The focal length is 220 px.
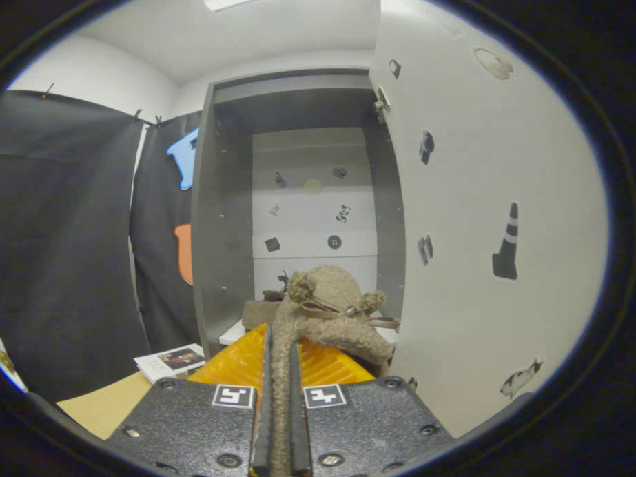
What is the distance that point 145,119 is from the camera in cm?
80.6

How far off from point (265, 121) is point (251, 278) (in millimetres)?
494

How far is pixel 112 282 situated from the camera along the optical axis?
2.115 feet

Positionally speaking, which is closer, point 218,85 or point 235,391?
point 235,391

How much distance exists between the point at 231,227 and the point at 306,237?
204 mm

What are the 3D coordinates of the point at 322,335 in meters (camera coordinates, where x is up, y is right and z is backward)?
(-0.065, 0.005, -0.119)

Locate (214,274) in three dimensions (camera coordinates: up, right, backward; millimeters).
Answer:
(-78, -187, -371)

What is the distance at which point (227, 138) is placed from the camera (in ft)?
1.431

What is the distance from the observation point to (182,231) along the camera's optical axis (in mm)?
807

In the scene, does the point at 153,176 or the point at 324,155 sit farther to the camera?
the point at 153,176

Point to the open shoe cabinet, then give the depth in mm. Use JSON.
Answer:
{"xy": [305, 193], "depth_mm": 588}

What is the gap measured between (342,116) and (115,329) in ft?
4.287

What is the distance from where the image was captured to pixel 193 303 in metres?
0.779

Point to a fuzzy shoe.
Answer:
[335, 311]

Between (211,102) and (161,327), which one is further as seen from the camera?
(161,327)

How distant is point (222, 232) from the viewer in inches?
16.29

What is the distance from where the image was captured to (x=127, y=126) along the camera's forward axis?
0.681 meters

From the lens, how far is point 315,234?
58.2 centimetres

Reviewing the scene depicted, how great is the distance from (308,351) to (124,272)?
1.071 metres
